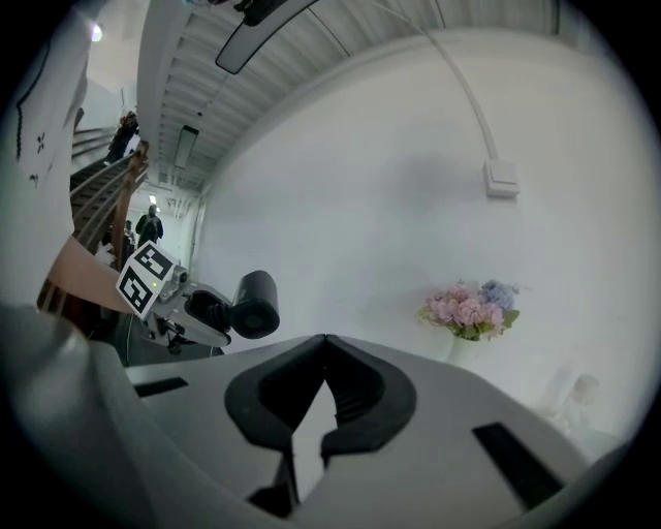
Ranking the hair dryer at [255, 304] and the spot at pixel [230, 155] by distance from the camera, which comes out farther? spot at pixel [230, 155]
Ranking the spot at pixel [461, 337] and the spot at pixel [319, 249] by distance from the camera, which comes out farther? spot at pixel [319, 249]
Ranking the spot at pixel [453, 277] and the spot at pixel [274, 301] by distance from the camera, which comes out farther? spot at pixel [453, 277]
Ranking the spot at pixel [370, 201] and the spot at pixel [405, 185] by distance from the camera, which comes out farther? spot at pixel [370, 201]
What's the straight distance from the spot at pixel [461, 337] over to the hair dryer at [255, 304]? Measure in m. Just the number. 0.371
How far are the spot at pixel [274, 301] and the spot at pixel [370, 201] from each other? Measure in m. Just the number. 0.433
